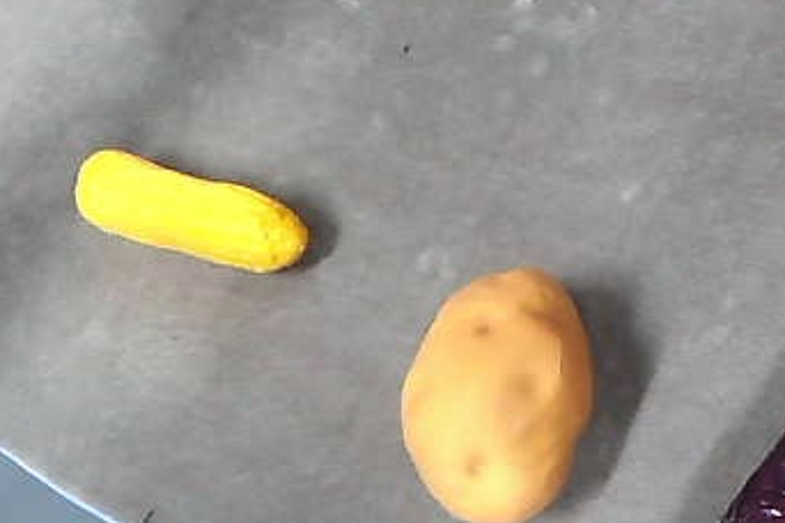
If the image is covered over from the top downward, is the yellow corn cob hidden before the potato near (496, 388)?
Yes
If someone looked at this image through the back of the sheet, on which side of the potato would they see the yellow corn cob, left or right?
Right
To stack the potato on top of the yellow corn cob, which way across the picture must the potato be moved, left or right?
Left
